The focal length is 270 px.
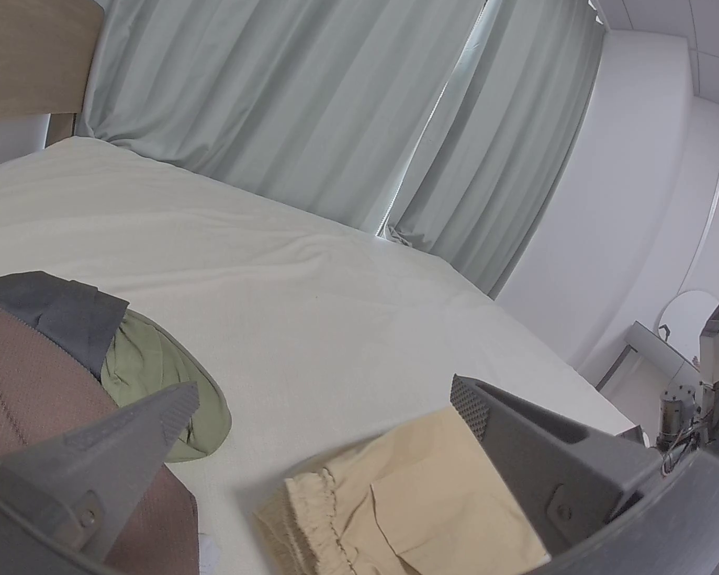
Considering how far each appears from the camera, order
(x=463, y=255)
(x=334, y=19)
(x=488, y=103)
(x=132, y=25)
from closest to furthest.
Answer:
1. (x=132, y=25)
2. (x=334, y=19)
3. (x=488, y=103)
4. (x=463, y=255)

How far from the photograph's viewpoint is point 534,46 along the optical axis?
43.24 inches

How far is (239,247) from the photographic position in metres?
0.524

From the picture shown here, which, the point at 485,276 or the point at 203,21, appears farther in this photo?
the point at 485,276

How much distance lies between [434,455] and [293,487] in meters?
0.186

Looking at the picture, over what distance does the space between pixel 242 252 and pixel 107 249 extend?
0.261 m

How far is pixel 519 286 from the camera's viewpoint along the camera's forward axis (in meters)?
2.032

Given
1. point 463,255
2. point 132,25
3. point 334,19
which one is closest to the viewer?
point 132,25

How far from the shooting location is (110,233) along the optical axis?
0.317 metres

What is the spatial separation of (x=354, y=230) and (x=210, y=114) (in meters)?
0.786

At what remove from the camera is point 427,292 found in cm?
91.6

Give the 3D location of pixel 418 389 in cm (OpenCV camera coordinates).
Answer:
(9.5, 16.1, 42.4)

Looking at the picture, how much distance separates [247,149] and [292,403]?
0.987 meters

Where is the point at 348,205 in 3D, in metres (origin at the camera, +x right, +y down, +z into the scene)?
(-0.047, -0.394, 1.266)

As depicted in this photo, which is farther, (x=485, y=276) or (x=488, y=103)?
(x=485, y=276)

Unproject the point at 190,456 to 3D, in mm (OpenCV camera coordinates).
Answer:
(-129, 142, 177)

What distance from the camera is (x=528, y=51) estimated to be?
1102mm

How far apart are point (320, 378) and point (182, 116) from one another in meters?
1.004

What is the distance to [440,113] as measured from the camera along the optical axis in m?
1.159

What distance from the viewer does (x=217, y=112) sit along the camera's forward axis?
30.06 inches

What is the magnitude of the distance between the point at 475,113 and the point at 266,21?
109.5 cm

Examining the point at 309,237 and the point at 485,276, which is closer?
the point at 309,237

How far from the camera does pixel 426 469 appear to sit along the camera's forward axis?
0.919ft
